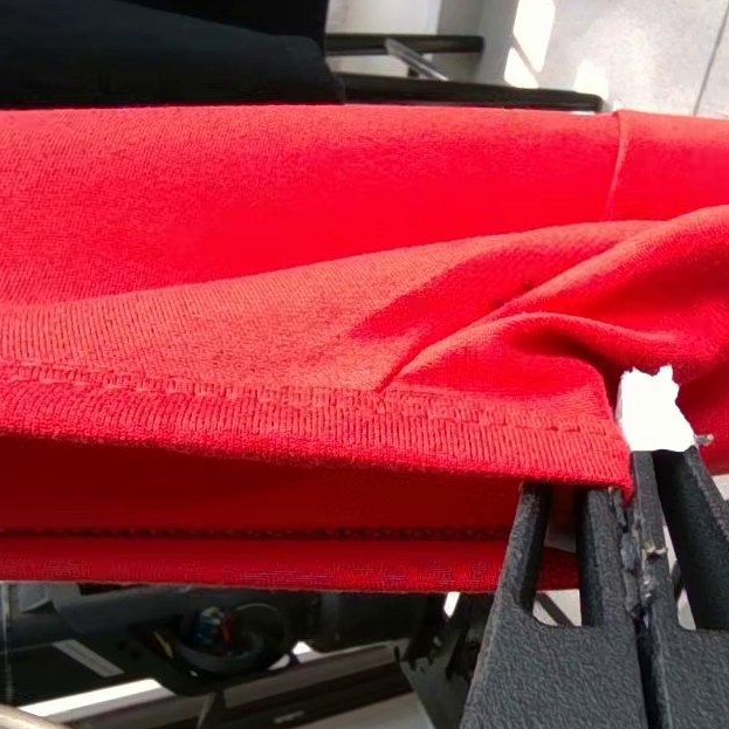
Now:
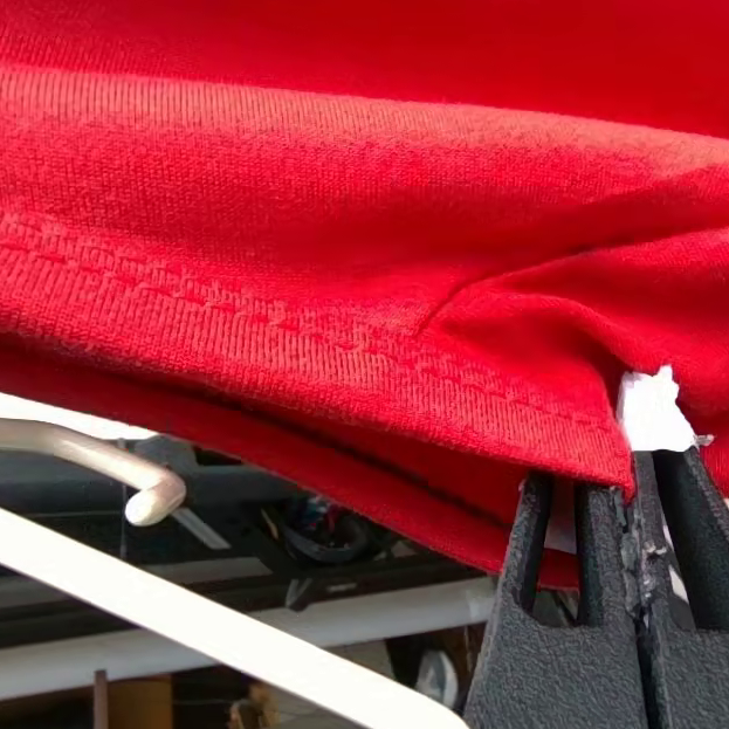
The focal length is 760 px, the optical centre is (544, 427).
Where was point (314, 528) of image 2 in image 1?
[209, 641]
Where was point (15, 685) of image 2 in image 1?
out of view
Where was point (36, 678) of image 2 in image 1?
out of view
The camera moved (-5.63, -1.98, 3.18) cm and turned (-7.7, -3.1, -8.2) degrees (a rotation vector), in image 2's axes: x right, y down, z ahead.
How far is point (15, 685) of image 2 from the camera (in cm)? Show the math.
In image 1: out of view, so can't triangulate
Estimated depth ≈ 101.1 cm
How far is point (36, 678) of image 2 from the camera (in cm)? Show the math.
In image 1: out of view, so can't triangulate
Estimated depth ≈ 102.3 cm
